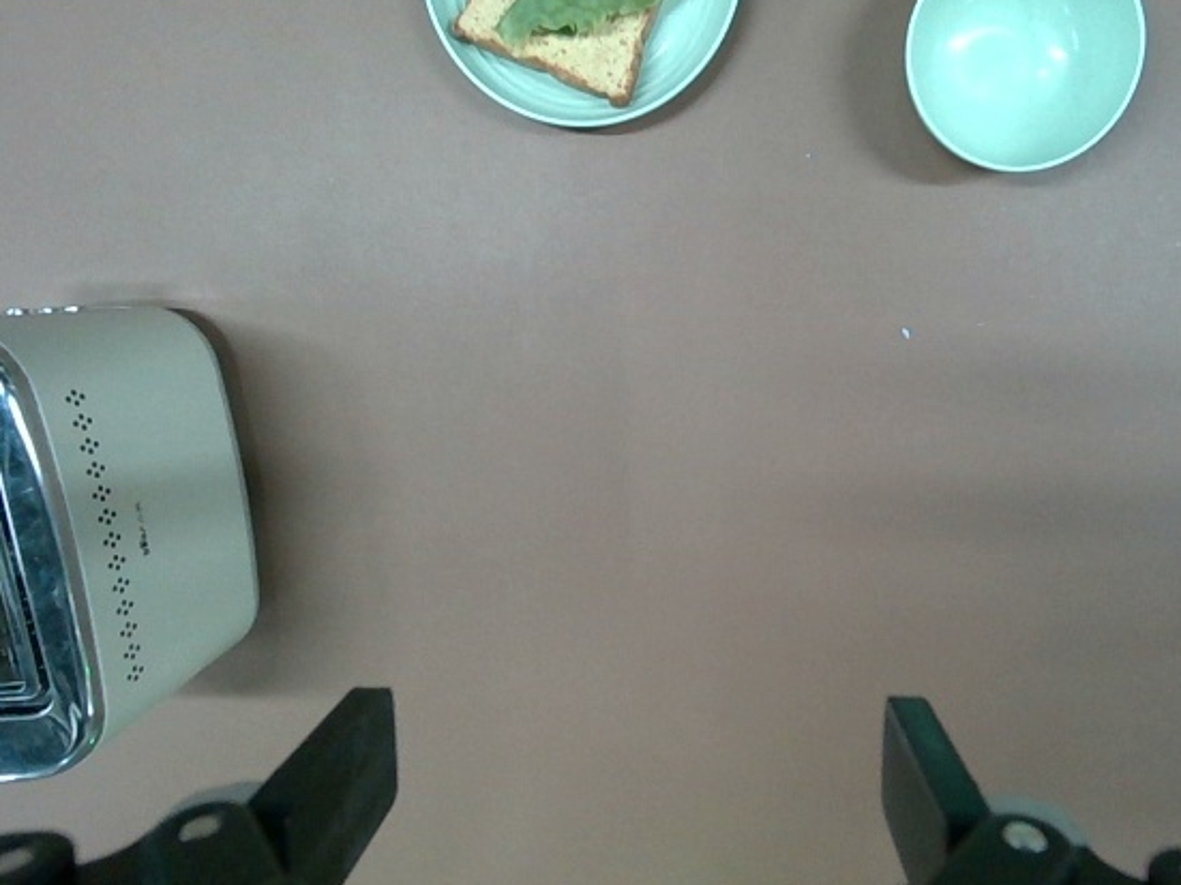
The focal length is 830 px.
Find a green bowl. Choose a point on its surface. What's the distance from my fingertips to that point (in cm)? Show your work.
Where the fingertips would meet: pixel (640, 741), depth ≈ 16.4 cm
Green bowl: pixel (1025, 37), depth ≈ 50.5 cm
Forward = object depth - fingertip depth = 50.5 - 16.4 = 34.1 cm
Right of the fingertips ≈ 21.4 cm
Down from the fingertips ≈ -30.1 cm
Straight-line distance = sqrt(forward^2 + right^2 + down^2) = sqrt(34.1^2 + 21.4^2 + (-30.1)^2) = 50.3 cm
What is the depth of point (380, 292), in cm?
56.3
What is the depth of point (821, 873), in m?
0.63
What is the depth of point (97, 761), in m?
0.64
